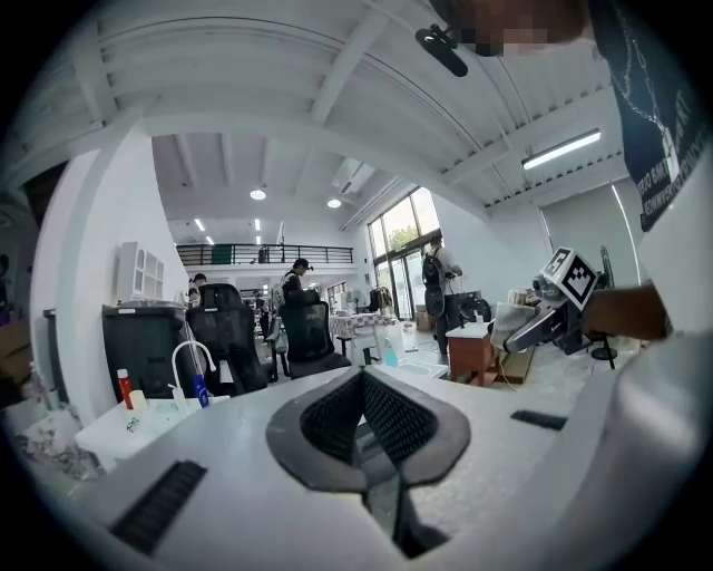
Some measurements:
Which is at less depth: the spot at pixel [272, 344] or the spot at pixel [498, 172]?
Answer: The spot at pixel [272, 344]
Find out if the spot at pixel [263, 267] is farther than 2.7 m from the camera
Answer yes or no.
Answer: Yes
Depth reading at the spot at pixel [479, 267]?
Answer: About 3.41 m
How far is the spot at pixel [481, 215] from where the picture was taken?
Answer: About 2.96 m
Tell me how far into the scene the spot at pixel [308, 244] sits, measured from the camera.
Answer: About 6.85 m
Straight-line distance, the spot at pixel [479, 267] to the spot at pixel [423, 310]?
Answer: About 1.82 m
